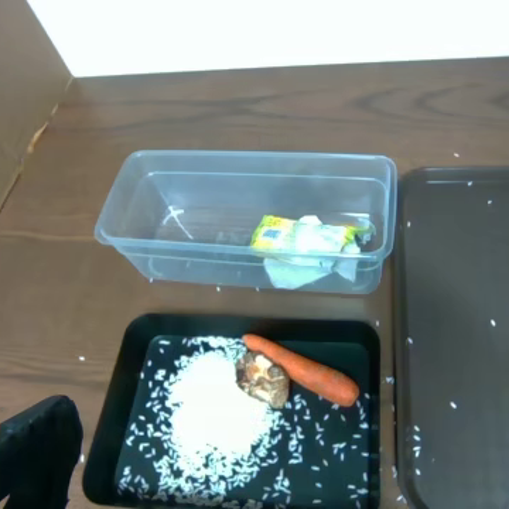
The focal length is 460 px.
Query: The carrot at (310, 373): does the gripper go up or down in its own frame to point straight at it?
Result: In the tool frame, pointing straight at the carrot at (310, 373) requires the gripper to move down.
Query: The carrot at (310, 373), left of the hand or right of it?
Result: Relative to the end effector, the carrot at (310, 373) falls on the right.
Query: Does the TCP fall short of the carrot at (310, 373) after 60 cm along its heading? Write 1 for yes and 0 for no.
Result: 0
